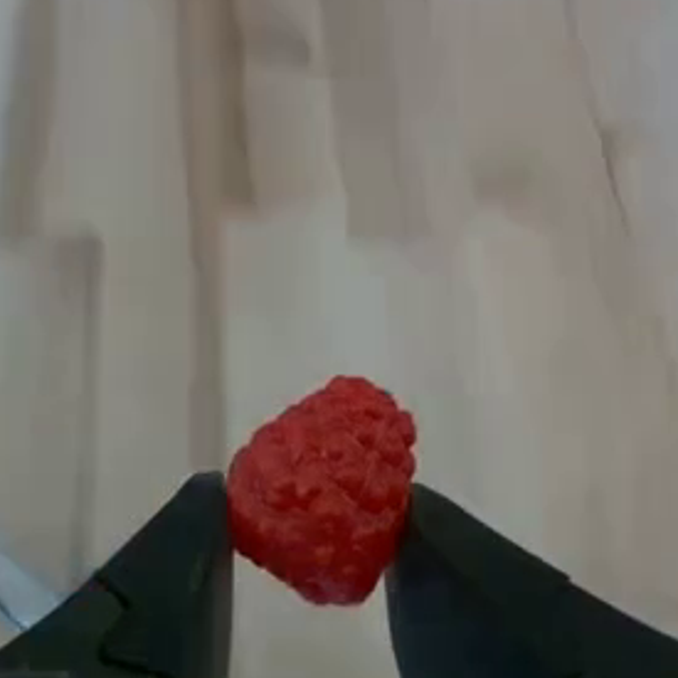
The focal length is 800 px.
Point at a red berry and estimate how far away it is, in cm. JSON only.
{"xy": [331, 496], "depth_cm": 9.3}
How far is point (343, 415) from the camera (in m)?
0.10
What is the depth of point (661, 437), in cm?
22.3
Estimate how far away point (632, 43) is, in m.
0.28
